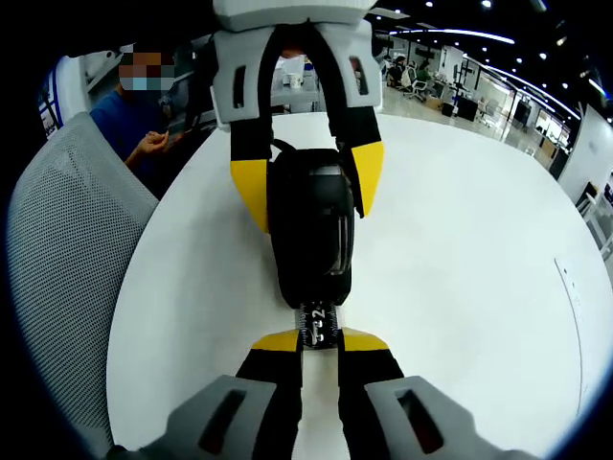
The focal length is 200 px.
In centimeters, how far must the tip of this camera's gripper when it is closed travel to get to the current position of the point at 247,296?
5.9

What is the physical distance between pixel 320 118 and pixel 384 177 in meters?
0.240

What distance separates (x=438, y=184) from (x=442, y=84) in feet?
15.876

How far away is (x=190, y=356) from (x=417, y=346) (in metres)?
0.165

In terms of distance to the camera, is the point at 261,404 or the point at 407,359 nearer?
the point at 261,404

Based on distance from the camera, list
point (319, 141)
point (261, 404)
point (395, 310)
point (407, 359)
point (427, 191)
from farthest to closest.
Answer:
point (319, 141) > point (427, 191) > point (395, 310) > point (407, 359) > point (261, 404)

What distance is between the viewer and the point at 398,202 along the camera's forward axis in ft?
0.673

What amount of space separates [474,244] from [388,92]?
4983 mm

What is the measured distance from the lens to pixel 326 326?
0.115m

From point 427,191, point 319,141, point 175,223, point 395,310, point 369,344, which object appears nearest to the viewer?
point 369,344

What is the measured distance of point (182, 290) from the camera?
14.5 centimetres

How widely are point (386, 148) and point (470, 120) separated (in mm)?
4833

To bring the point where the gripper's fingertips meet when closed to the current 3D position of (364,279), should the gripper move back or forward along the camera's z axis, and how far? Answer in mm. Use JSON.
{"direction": "forward", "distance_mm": 25}

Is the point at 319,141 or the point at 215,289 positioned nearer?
the point at 215,289

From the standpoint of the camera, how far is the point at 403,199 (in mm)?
208

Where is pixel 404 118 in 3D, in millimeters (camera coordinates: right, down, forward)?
(224, -289, 406)

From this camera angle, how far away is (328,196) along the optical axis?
0.315 feet

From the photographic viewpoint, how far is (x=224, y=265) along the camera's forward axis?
16.1 centimetres

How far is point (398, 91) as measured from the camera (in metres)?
3.727

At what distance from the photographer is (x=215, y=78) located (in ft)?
0.256

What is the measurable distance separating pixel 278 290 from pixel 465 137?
566 mm

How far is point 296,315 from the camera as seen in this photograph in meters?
0.134

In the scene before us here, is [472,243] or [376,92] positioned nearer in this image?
[376,92]

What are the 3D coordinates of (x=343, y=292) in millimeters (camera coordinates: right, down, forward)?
(19, 37, 125)

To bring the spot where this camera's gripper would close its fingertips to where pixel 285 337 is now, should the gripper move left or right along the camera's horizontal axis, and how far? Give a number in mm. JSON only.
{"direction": "left", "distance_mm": 18}

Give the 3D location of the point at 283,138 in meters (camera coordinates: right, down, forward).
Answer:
(-0.050, -0.164, 0.314)

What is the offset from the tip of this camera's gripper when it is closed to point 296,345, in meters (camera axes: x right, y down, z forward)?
(-0.012, -0.011, -0.041)
